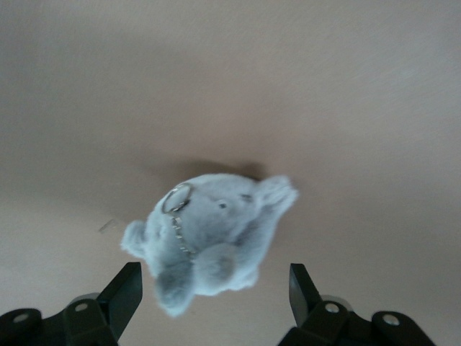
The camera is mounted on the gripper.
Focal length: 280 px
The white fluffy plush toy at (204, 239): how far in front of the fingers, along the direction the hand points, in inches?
0.2 in
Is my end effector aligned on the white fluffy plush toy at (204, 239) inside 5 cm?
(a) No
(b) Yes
(b)
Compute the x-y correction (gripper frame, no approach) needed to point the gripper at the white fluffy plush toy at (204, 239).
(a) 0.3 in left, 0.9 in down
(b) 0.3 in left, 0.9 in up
(b)
